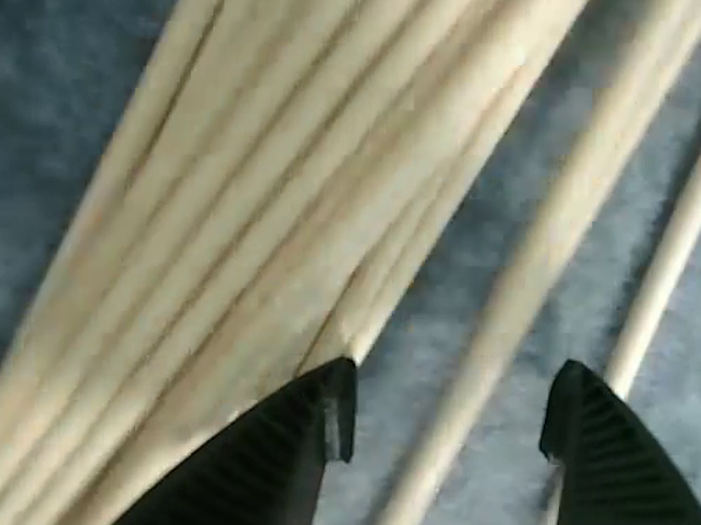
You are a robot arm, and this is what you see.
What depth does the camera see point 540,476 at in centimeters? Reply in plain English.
It's 15.8 centimeters away.
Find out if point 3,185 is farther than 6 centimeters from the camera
Yes
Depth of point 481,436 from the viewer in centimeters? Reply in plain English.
I'd say 15.6 centimeters.
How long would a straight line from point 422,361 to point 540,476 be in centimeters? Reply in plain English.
Straight line: 4.4 centimeters.
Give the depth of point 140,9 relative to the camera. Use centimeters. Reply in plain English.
Approximately 12.9 centimeters.
